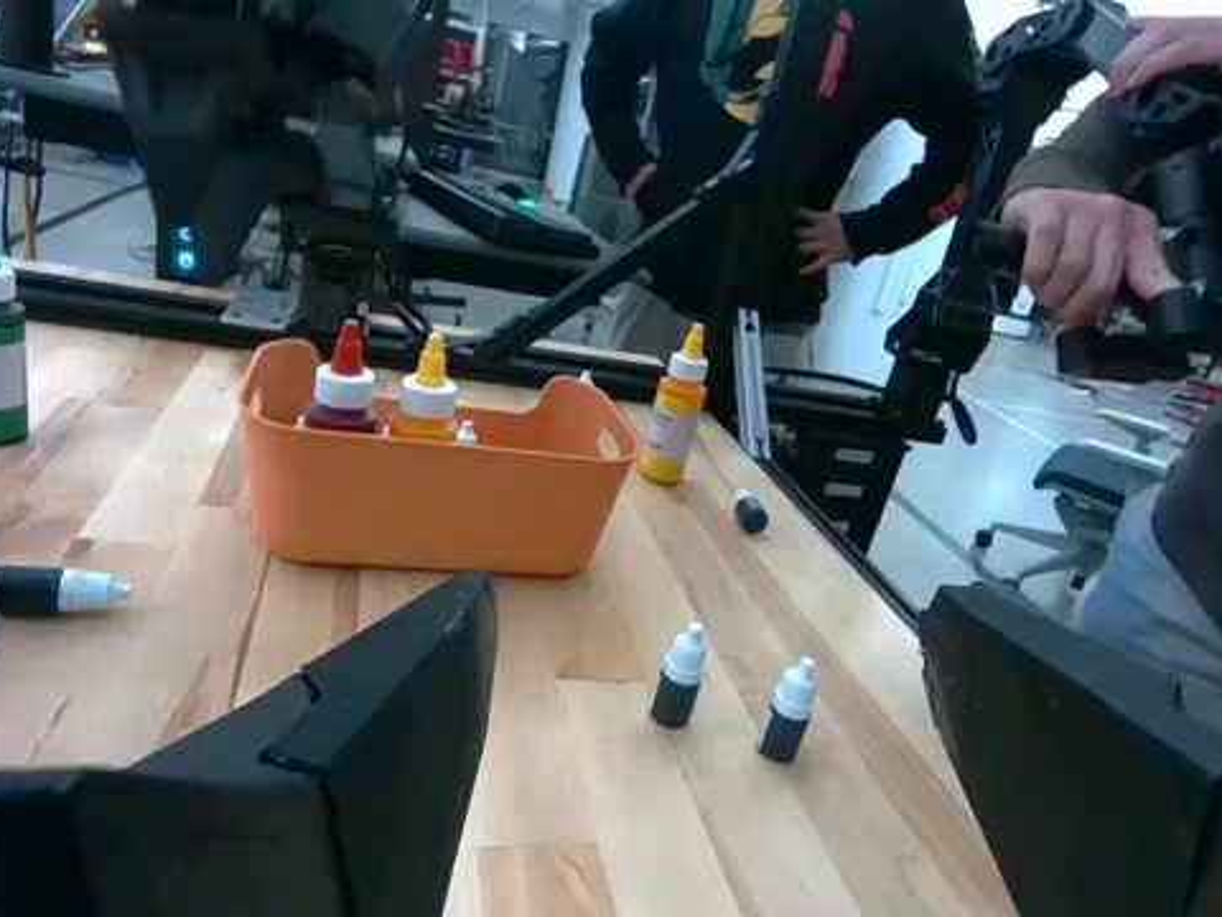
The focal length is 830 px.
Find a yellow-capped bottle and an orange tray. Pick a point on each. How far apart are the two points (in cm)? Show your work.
Yellow-capped bottle: at (678, 406), depth ≈ 63.6 cm
Orange tray: at (367, 500), depth ≈ 41.6 cm
Difference in the image plane ≈ 17.7 cm
Depth difference = 63.6 - 41.6 = 22.0 cm
Total distance = sqrt(difference in the image plane^2 + depth difference^2) = sqrt(17.7^2 + 22.0^2) = 28.2 cm
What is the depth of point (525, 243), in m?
0.912
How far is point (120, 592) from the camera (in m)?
0.368
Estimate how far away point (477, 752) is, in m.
0.095
